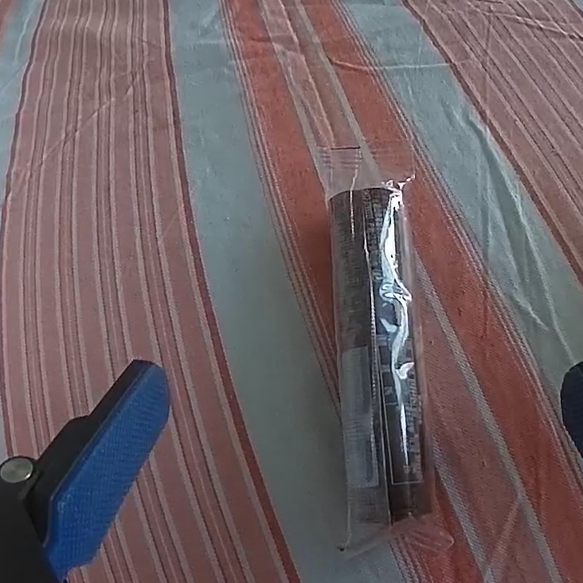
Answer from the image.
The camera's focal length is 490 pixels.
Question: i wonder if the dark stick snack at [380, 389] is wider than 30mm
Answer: No

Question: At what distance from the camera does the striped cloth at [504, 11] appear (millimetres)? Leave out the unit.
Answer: 196

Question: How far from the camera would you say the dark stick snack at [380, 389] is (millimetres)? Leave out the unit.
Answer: 104

